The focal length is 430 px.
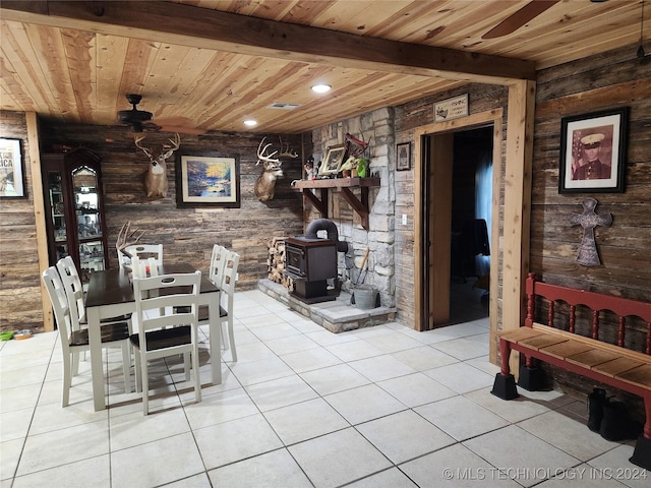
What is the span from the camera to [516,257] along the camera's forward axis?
3199mm

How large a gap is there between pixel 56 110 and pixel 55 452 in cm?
358

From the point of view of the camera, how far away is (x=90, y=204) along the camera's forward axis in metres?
5.29

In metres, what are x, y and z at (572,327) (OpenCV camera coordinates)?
(1.69, 0.57, 2.94)

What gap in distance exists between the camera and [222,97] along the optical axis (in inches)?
158

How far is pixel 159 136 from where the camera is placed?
5.84 meters

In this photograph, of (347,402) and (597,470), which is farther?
(347,402)

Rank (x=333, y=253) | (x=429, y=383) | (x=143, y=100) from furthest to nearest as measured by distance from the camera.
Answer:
(x=333, y=253) → (x=143, y=100) → (x=429, y=383)

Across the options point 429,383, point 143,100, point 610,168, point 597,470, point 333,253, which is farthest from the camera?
point 333,253

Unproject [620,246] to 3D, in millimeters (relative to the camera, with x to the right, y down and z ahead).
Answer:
(1830, 16, 2656)

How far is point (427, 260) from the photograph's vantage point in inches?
174

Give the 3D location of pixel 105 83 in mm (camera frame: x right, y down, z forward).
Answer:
(-1785, -1299, 3477)

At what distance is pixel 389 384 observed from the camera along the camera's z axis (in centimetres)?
325

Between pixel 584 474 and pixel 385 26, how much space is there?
2556 millimetres

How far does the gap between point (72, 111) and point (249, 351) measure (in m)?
3.22

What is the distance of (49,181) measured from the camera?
4746 mm

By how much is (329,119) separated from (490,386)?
3663 mm

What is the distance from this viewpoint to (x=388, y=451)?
7.90 ft

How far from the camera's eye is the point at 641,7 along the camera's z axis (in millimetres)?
2084

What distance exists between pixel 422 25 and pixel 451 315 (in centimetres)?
353

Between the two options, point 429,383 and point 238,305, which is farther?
point 238,305

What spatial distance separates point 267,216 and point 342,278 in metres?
1.74

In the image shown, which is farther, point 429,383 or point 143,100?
point 143,100
